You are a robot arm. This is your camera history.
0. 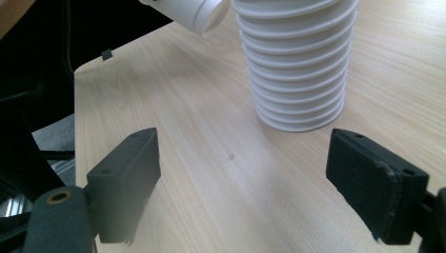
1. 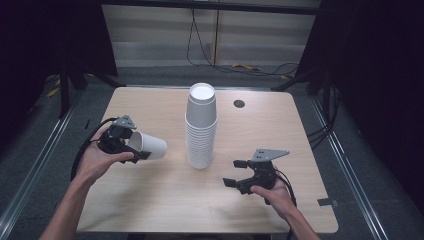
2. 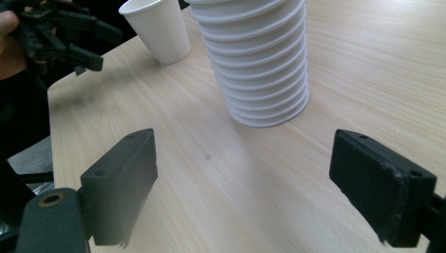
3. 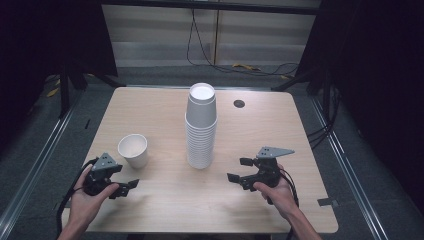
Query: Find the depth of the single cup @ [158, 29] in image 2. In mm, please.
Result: 327 millimeters
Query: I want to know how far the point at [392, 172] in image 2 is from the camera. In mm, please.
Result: 64 millimeters
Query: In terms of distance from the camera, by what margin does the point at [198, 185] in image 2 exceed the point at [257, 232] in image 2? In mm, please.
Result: 40 millimeters
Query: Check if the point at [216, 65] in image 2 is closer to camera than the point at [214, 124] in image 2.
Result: yes
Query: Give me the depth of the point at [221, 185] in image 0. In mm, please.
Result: 194 millimeters
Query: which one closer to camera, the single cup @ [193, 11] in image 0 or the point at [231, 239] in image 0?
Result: the point at [231, 239] in image 0
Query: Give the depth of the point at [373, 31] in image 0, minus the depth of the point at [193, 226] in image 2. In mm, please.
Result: 115 millimeters
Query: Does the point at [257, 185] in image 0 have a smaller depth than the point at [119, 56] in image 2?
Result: yes
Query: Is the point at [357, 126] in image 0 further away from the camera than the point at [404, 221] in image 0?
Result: yes
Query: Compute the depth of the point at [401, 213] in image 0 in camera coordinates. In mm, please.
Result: 65 millimeters
